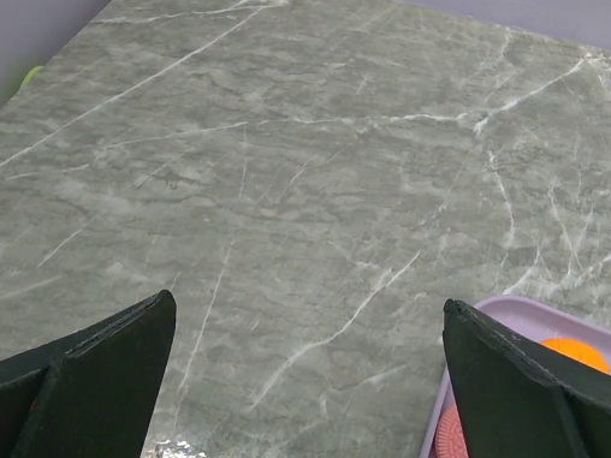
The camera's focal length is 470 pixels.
Which is farther out, pixel (67, 329) or pixel (137, 168)? Reply in plain English.
In this photo, of pixel (67, 329) and pixel (137, 168), the more distant one is pixel (137, 168).

Pixel (137, 168) is how far from pixel (285, 340)? Reply in plain English.
The distance of pixel (285, 340) from pixel (137, 168) is about 14.8 cm.

Where along the depth axis is pixel (285, 340), counting from the camera? Reply in plain English.
The estimated depth of pixel (285, 340) from the camera is 23.8 cm.

